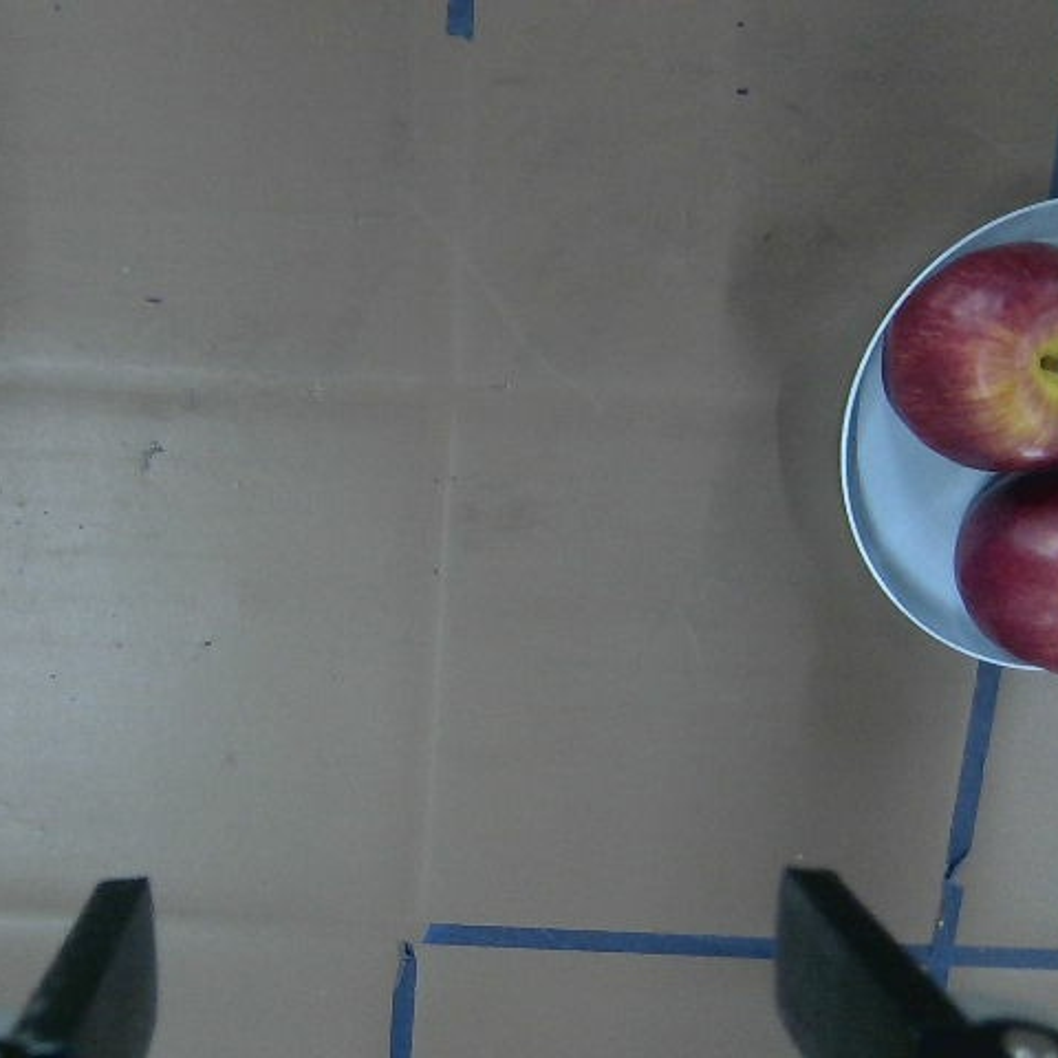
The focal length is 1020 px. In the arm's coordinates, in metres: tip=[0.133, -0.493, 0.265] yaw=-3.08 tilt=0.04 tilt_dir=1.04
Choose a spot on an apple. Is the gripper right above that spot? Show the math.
Apple: at (984, 342)
Where the gripper would land: (427, 592)
Error right in the picture ≈ 0.184 m
Error up in the picture ≈ 0.095 m
Picture right, in the arm's axes = (cos(yaw), sin(yaw)) = (cos(-3.08), sin(-3.08)) = (-0.998, -0.062)
Picture up, in the arm's axes = (-sin(yaw), cos(yaw)) = (0.062, -0.998)
Move = error right * picture right + error up * picture up = 0.184 * (-0.998, -0.062) + 0.095 * (0.062, -0.998) = (-0.178, -0.106) m
New position = tip + move = (0.133, -0.493) + (-0.178, -0.106) = (-0.045, -0.599) m
Length of the move = sqrt((-0.178)^2 + (-0.106)^2) = 0.207 m
Lined up (within 0.02 m)? 0.207 >= 0.02, so no
